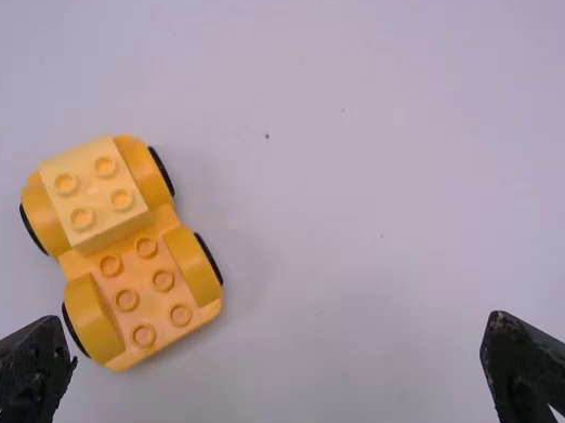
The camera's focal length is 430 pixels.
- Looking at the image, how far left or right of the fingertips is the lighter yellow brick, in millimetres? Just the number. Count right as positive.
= -71
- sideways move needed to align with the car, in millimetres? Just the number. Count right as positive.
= -59
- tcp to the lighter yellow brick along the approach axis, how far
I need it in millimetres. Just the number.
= 78
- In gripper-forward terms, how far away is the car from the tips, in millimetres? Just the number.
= 72
